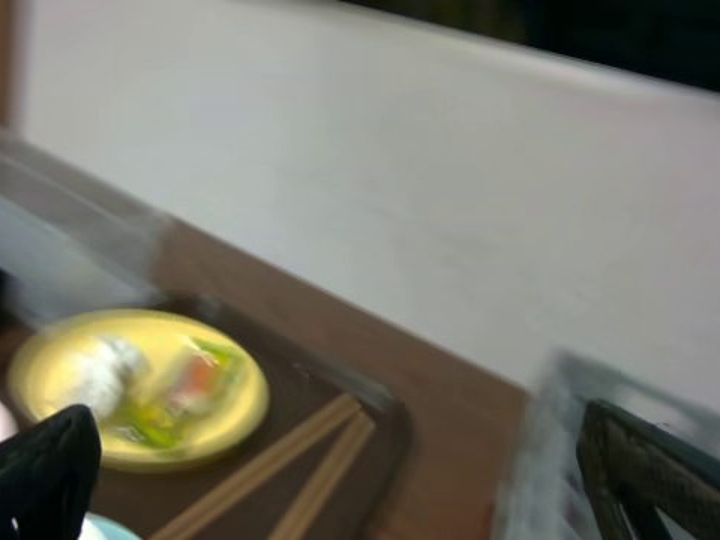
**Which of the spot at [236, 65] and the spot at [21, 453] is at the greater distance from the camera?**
The spot at [236, 65].

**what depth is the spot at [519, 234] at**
0.576 m.

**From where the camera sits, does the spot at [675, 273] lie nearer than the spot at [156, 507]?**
No.

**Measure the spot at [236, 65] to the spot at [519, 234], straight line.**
0.450 m.

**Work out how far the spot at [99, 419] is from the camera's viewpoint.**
0.327 m.

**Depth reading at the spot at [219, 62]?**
0.687 m.

